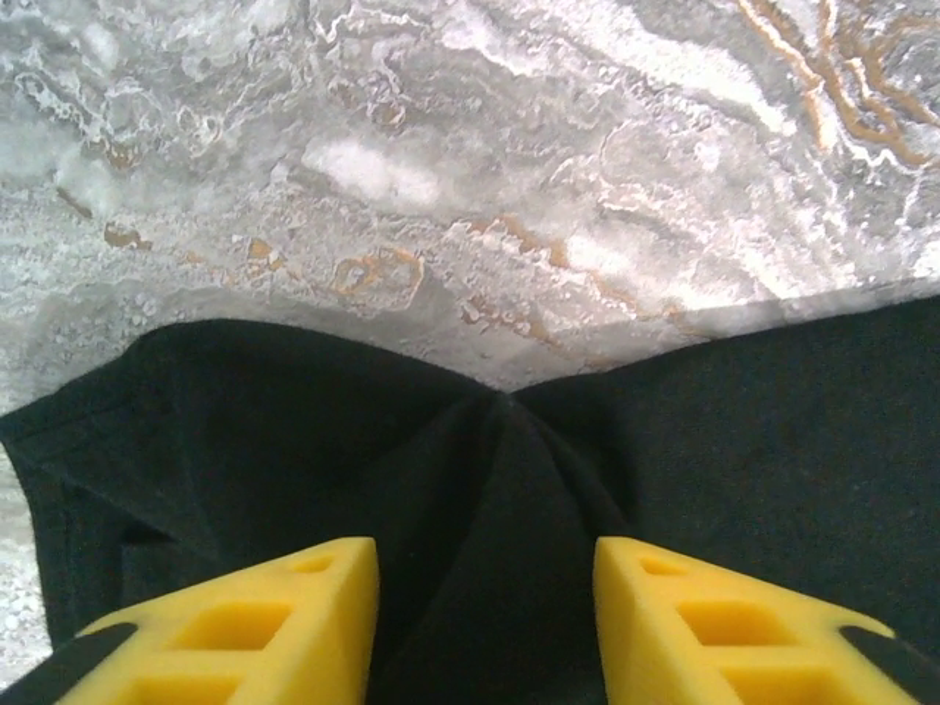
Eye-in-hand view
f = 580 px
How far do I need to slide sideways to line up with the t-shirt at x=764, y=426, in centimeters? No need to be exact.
For the fingers to line up with the t-shirt at x=764, y=426, the hand should shift 7 centimeters to the right.
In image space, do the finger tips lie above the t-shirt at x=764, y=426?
No.
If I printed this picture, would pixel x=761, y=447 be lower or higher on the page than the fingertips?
Pixel x=761, y=447 is higher in the picture.
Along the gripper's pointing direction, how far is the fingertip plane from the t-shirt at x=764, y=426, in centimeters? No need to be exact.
Looking down the gripper's axis, the fingertips are behind the t-shirt at x=764, y=426 by 5 centimeters.
